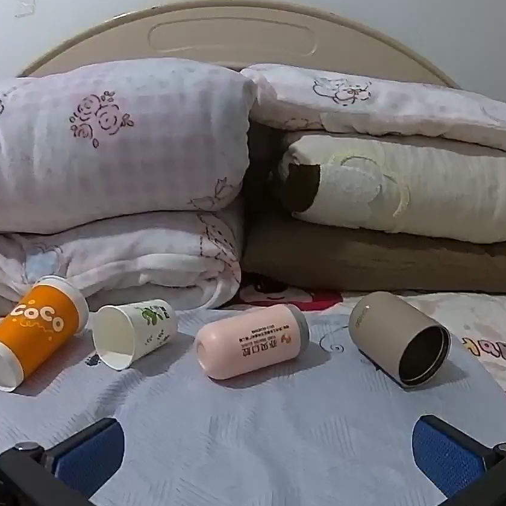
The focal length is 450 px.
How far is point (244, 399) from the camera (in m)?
0.45
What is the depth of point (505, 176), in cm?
66.6
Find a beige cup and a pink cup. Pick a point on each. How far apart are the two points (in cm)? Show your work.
Beige cup: pixel (399, 345), depth ~ 44.5 cm
Pink cup: pixel (252, 348), depth ~ 45.5 cm
Offset in the image plane ~ 15.1 cm
Depth offset = 45.5 - 44.5 = 1.0 cm
Straight-line distance = sqrt(offset in the image plane**2 + depth offset**2) = sqrt(15.1**2 + 1.0**2) = 15.1 cm
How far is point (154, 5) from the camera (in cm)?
91.1
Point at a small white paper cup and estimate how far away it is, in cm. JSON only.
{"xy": [134, 333], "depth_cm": 45.5}
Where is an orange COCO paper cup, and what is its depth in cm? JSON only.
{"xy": [32, 339], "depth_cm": 43.4}
